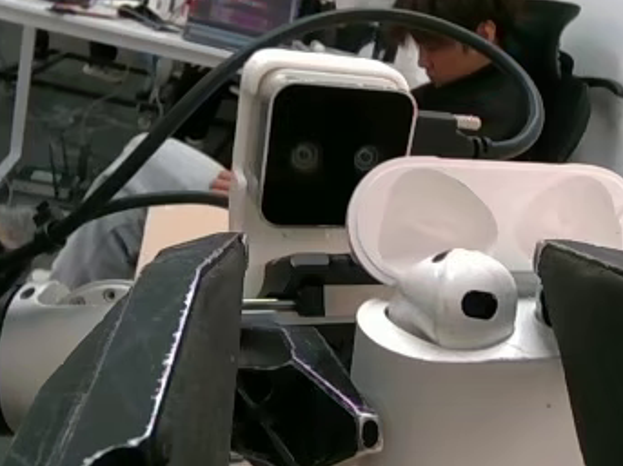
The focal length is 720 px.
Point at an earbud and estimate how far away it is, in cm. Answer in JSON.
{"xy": [456, 300], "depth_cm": 11.4}
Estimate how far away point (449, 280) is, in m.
0.12
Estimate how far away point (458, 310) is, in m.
0.11
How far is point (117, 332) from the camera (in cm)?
7.0
